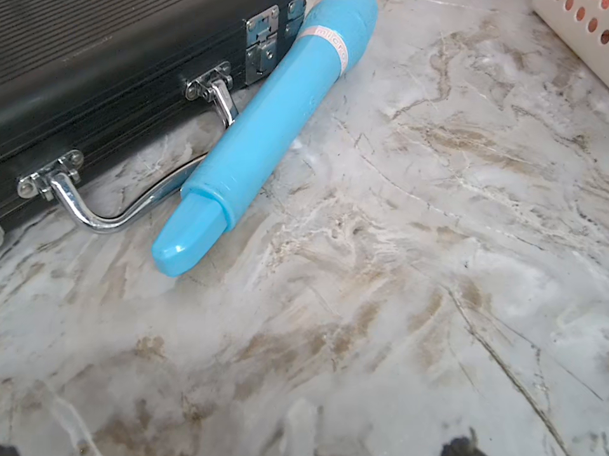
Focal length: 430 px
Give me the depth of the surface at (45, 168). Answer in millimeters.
184mm
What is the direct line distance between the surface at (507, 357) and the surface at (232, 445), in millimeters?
120mm
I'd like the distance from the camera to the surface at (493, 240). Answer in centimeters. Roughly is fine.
24cm
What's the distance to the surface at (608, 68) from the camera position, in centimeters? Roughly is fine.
32cm
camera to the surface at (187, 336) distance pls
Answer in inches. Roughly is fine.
7in
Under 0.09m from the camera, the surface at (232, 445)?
No
